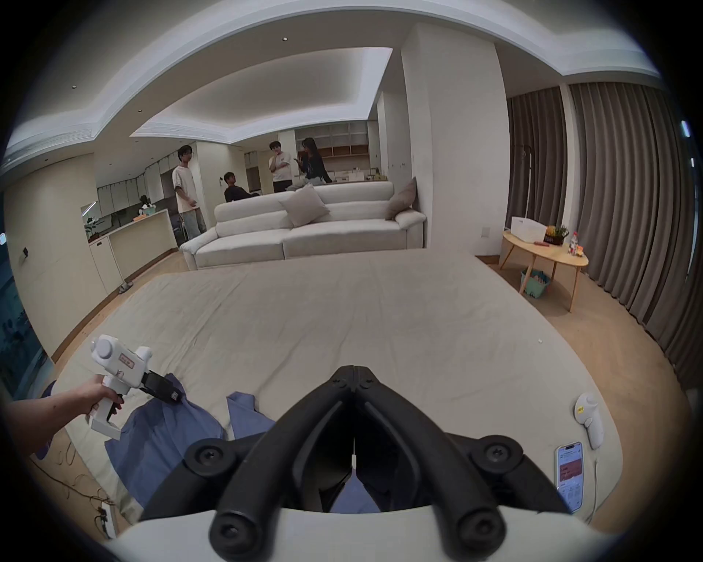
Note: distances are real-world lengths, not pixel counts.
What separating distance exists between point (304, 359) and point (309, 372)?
0.133 feet

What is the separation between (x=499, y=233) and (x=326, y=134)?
16.134 ft

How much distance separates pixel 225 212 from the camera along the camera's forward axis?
2297mm

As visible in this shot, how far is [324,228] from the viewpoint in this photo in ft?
6.437

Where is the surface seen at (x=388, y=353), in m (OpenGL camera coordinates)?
(0.083, -0.161, -0.440)

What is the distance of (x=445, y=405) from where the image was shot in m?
0.309

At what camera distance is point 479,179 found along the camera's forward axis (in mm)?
1424

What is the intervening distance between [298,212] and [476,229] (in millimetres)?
1776

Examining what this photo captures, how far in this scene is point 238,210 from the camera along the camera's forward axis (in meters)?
2.290

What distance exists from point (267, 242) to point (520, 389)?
2.036 meters

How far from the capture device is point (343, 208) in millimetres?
2207

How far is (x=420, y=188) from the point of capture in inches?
69.07

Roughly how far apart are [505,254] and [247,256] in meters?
2.530

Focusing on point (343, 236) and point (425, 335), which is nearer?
point (425, 335)

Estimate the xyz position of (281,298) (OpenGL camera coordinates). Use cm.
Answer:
(-23.7, -5.7, -68.3)

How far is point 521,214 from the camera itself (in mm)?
2502

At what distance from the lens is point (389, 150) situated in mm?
3026

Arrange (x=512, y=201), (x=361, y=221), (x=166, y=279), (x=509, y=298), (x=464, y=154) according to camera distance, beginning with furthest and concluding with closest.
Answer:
(x=512, y=201) → (x=361, y=221) → (x=464, y=154) → (x=166, y=279) → (x=509, y=298)

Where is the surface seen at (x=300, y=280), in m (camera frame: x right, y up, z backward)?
(-0.197, 0.004, -0.793)

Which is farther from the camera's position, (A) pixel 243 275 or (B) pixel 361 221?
(B) pixel 361 221

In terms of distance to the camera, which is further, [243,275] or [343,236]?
[343,236]

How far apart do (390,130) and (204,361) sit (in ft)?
12.469

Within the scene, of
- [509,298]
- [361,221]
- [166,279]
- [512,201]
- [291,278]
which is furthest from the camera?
[512,201]
